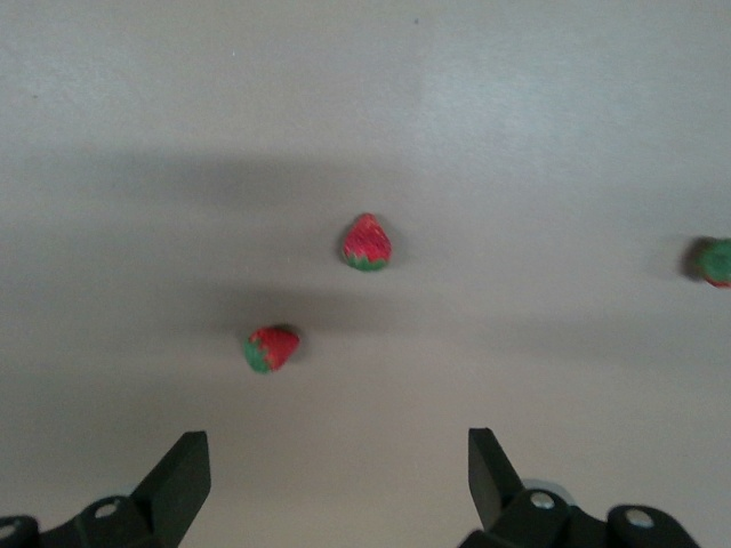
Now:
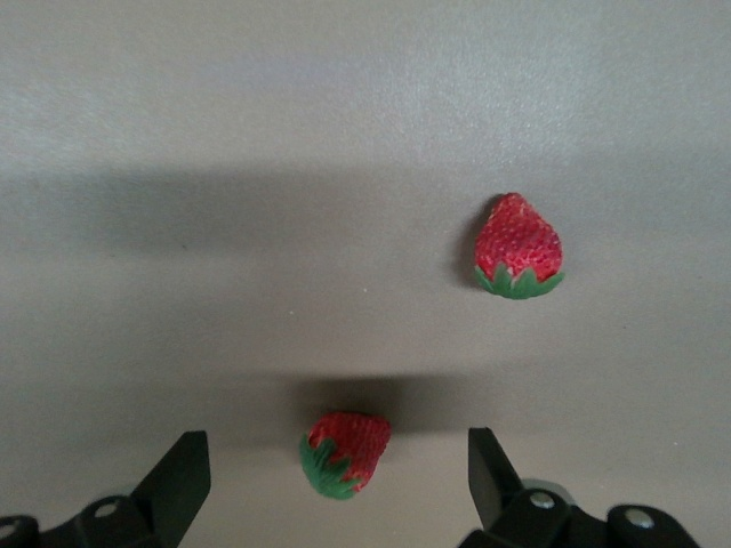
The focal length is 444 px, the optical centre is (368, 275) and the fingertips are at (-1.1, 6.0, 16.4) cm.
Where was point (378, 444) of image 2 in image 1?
[289, 345]
